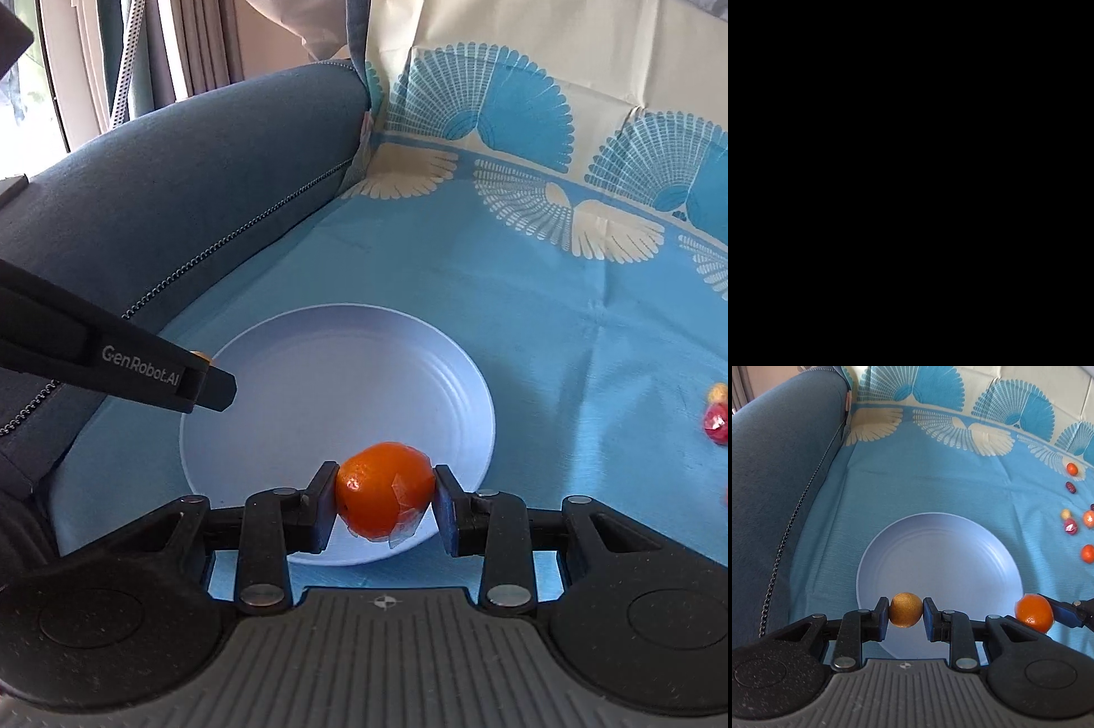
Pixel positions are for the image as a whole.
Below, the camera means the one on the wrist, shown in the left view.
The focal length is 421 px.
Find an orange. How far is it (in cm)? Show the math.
Pixel: (386, 488)
Edge pixels: (384, 441), (384, 541)
Apparent span = 541 - 441 = 100 px
Real span ~ 3.1 cm
Depth = focal length * real span / apparent span = 421 * 3.1 / 100 = 13.1 cm
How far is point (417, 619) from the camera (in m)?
0.053
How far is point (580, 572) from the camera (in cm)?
6.8
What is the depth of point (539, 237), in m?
0.434
